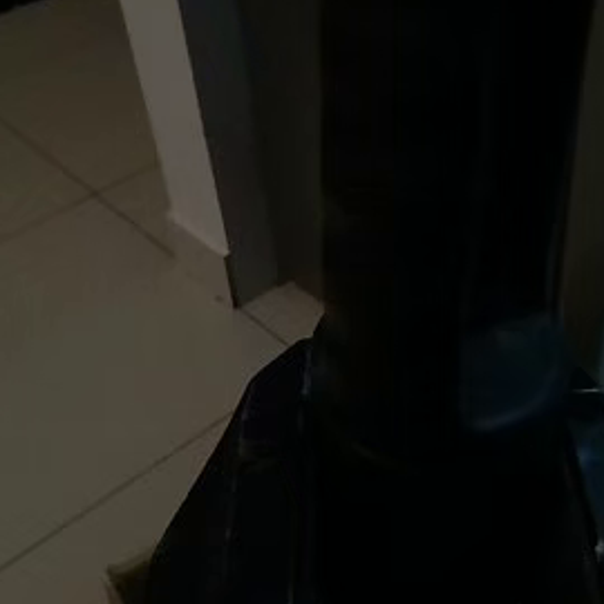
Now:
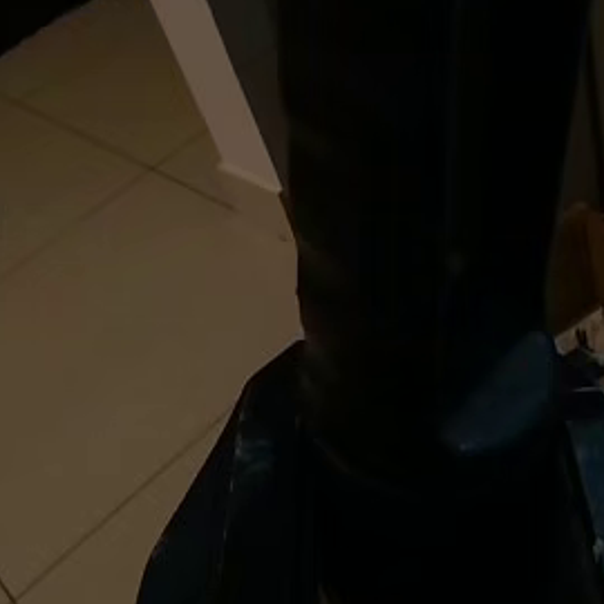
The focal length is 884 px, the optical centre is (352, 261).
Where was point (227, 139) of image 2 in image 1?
[181, 191]
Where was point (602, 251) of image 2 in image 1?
hidden
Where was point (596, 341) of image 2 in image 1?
hidden
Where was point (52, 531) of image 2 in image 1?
out of view
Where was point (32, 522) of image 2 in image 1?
out of view
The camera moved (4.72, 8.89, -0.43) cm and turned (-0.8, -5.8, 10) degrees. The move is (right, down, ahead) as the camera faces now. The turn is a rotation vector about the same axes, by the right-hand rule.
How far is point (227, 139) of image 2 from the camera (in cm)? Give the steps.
Match in image 1: (181, 191)
Lens distortion: small
With the camera's turn undone = (181, 191) rotated by (0.8, 5.8, -10) degrees = (261, 202)
Disparity in y = 202 − 139 = 63 px
Pixels from centre = 202 − 261 = -59 px
Depth = (focal length × move down − pixels from centre × move ahead) ÷ disparity = (884 × 8.89 − (-59) × (-0.43)) ÷ 63 = (7858.76 − 25.37) ÷ 63 = 7833.39 ÷ 63 = 124.3 cm
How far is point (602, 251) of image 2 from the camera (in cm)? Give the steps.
Match in image 1: hidden, so can't triangulate
Depth ≈ 87.8 cm
